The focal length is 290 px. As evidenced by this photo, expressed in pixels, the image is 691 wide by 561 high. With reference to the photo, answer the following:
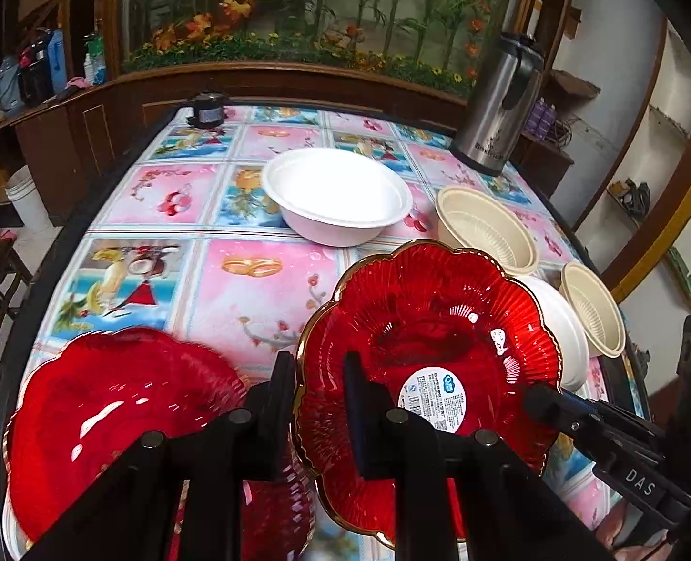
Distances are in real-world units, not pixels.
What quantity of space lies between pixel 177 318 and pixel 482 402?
0.230 meters

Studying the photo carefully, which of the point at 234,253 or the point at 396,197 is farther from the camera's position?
the point at 396,197

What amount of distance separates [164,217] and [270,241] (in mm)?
129

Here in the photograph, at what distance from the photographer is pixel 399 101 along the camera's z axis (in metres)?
1.120

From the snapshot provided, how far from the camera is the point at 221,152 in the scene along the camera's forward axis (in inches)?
14.79

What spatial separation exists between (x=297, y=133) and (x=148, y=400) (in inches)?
17.93

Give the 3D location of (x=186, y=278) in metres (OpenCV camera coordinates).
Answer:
(-0.141, -0.002, 0.235)

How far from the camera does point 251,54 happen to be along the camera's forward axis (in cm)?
91.0

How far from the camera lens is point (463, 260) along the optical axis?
0.537 ft

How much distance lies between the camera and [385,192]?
1.021 feet

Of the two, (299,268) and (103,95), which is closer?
(299,268)

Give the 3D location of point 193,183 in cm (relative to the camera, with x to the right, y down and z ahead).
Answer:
(-18.9, -12.4, 32.0)

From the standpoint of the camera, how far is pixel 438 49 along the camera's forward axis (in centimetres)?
101.1

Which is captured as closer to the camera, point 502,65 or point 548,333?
point 548,333

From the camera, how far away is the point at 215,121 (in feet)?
1.390

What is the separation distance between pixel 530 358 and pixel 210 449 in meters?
0.178

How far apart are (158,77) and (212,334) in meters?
1.272

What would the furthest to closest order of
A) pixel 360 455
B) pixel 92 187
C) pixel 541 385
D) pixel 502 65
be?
1. pixel 502 65
2. pixel 92 187
3. pixel 541 385
4. pixel 360 455

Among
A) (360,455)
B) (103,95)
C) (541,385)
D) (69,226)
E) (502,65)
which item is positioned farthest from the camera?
(103,95)

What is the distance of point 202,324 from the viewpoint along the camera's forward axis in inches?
8.36

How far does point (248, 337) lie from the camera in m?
0.216

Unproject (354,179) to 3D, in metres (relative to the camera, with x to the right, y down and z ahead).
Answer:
(0.012, -0.117, 0.330)

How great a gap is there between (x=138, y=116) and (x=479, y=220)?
1.404 meters
